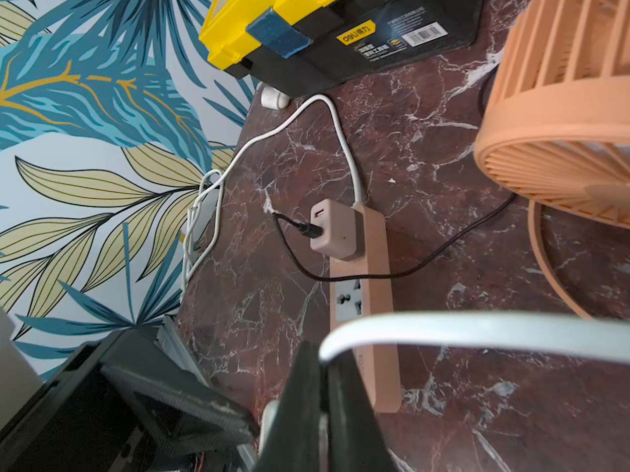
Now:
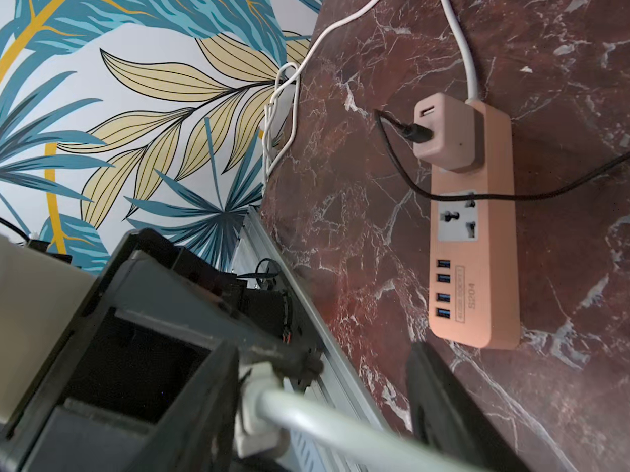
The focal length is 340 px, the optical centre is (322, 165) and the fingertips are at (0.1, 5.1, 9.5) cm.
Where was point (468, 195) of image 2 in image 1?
[352, 275]
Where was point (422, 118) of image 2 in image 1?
[316, 218]
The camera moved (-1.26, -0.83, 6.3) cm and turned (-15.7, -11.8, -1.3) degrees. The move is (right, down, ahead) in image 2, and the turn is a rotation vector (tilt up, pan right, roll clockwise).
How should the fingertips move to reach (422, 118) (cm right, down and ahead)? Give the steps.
Same point in image 1: (316, 218)
Lens distortion: small
With the camera's turn undone = (316, 218) rotated by (15.7, 11.8, 1.3) degrees = (387, 125)
Shift in x = 387 - 422 = -35 px
Pixels from centre = 387 - 322 = 65 px
Depth = (focal length * move right - pixels from centre * move ahead) / shift = (340 * (-1.26) - 65 * 6.3) / (-35) = (-428.4 - 409.5) / (-35) = -837.9 / (-35) = 23.9 cm
Right of the camera: about 7.1 cm
Down from the camera: about -3.1 cm
From the fingertips = (right, down, depth) - fingertips = (7.1, -3.1, 23.9) - (0.1, 5.1, 9.5) = (7.0, -8.2, 14.4) cm
Would the fingertips close on that exact spot? no
